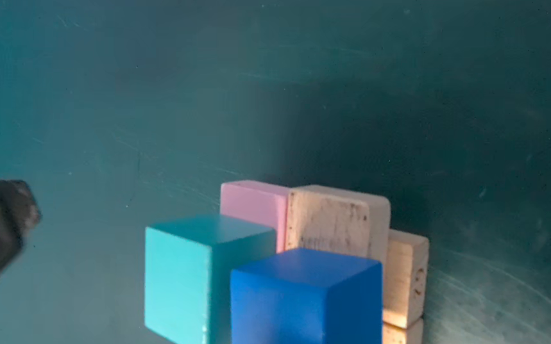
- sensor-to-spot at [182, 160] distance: 21 centimeters
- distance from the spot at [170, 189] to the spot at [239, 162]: 5 centimeters
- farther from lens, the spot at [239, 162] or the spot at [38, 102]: The spot at [38, 102]
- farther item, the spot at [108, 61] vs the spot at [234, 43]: The spot at [108, 61]
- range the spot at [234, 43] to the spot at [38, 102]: 19 centimeters
